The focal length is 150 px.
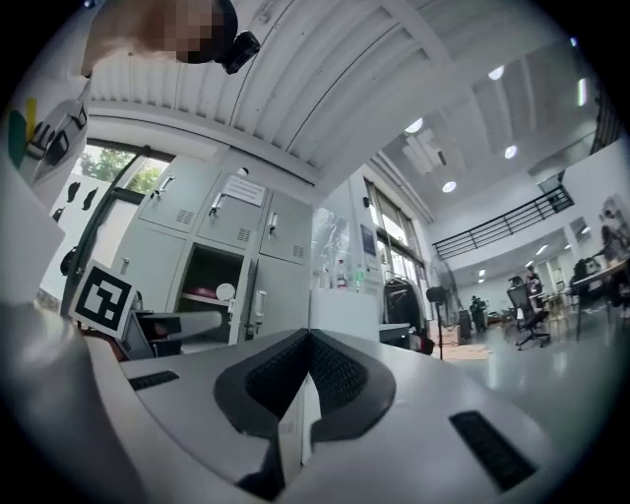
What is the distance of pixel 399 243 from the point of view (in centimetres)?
331.9

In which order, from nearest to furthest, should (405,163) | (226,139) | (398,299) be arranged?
(226,139) < (398,299) < (405,163)

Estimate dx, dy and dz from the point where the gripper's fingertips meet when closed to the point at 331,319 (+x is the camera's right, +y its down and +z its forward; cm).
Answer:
(9.9, 27.4, 61.9)

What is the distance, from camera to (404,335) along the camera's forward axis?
1.252 m

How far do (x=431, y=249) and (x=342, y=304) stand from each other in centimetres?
511.2

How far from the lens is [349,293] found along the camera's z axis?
33.51 inches

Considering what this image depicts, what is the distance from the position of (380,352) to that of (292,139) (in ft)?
6.497

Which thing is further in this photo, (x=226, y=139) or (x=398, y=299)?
(x=398, y=299)

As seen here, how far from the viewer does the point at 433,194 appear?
3.886 meters

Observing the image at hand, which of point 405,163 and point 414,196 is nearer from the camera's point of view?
point 405,163

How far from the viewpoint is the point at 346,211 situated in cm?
208.1

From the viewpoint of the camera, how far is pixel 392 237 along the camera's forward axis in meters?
3.248

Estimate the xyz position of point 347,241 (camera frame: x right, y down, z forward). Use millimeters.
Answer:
(288, -117, 1212)

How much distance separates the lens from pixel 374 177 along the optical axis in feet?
12.654

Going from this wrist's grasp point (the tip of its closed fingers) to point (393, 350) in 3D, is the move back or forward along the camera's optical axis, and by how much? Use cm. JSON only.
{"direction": "back", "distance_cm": 3.5}

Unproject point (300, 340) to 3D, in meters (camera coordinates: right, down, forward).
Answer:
(-0.009, 0.059, 0.096)

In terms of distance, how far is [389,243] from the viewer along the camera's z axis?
119.88 inches

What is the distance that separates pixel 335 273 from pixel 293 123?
160.3 cm

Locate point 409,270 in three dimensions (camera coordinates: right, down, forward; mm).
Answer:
(2454, 368, 3381)

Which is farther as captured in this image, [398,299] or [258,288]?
[398,299]

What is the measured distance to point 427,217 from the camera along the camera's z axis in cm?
456.1

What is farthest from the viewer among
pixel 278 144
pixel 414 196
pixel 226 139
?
pixel 414 196

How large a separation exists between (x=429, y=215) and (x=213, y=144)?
6.208 metres

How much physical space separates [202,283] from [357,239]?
71.72 inches

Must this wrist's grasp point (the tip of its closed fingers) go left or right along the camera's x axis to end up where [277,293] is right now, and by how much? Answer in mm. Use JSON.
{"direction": "left", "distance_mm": 159}

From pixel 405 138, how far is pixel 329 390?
511.1cm

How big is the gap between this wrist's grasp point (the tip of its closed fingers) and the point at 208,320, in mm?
139
